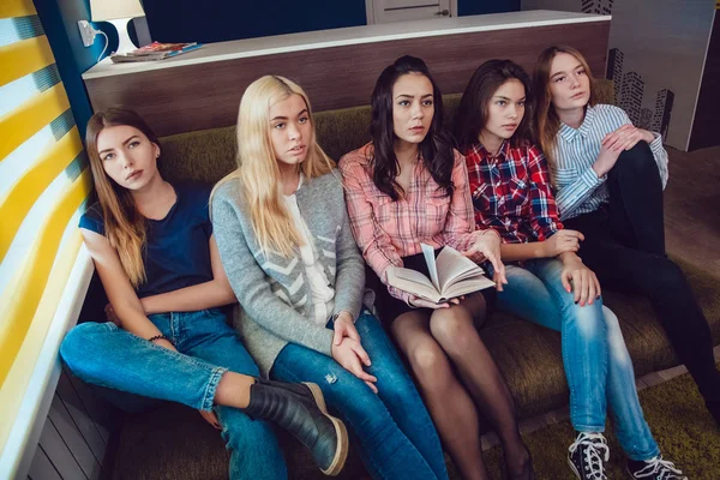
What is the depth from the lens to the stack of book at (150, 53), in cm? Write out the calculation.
Opposite edges: (111, 54), (201, 47)
Real span across the line of sight ≈ 34.0 cm
Apparent span = √((201 − 111)² + (54 − 47)²) = 90 px
Focal length ≈ 490 px
Depth = focal length × real span / apparent span = 490 × 34.0 / 90 = 185.1 cm
